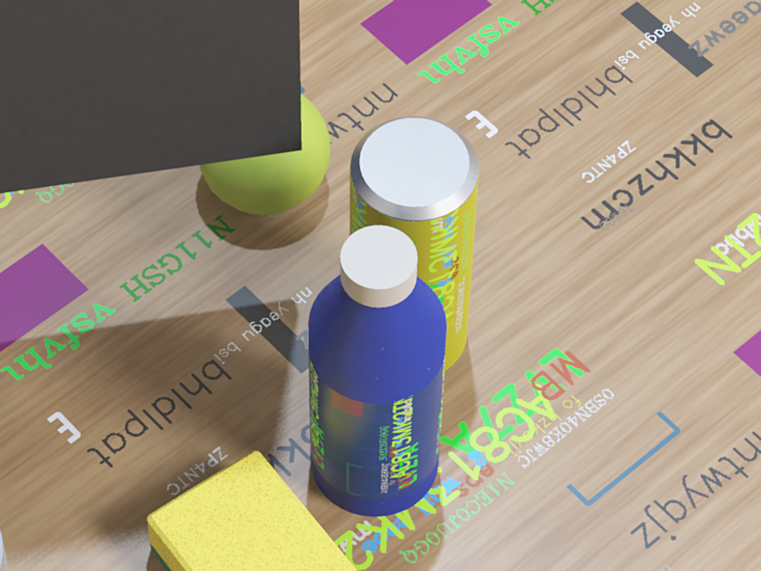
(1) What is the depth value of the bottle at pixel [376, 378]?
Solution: About 111.7 cm from the camera.
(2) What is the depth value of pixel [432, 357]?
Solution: About 112.4 cm from the camera.
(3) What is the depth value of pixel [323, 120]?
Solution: About 128.0 cm from the camera.
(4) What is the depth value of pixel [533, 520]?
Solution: About 121.0 cm from the camera.
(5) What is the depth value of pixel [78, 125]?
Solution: About 115.8 cm from the camera.
